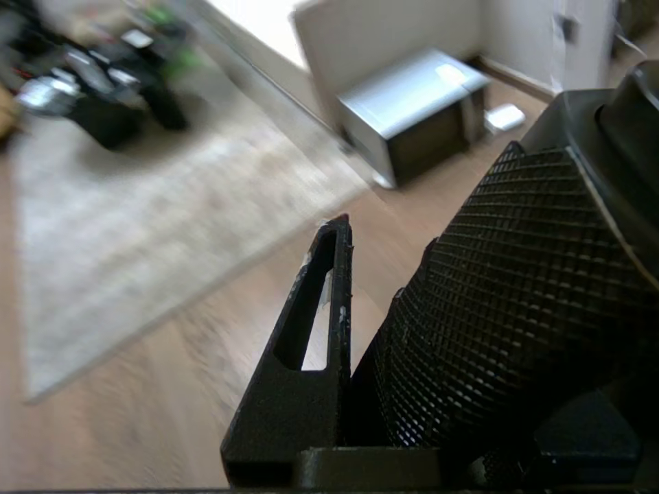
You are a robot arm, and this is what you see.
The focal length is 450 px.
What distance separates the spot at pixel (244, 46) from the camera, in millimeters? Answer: 2582mm
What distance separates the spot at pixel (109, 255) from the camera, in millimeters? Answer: 2184mm
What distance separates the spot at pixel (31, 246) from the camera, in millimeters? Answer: 2457mm
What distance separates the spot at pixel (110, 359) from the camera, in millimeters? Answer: 1769mm
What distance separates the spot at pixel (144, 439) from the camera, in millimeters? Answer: 1497mm
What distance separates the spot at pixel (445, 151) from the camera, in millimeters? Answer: 1781mm
